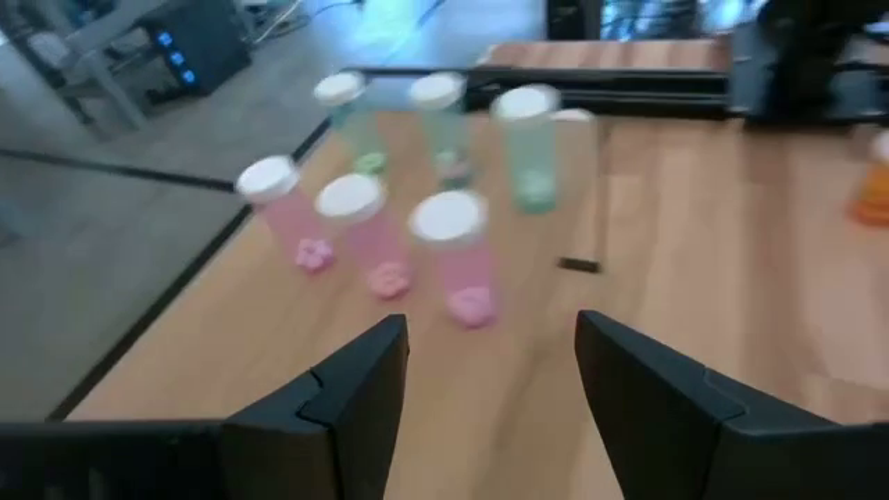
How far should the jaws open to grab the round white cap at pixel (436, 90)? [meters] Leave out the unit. 0.028
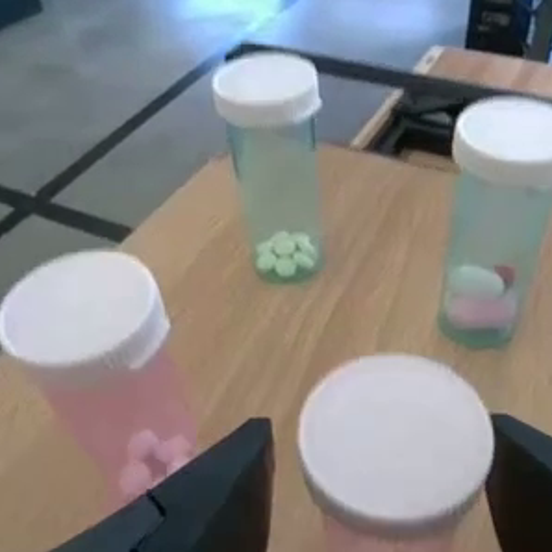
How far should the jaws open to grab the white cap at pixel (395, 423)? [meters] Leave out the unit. 0.027
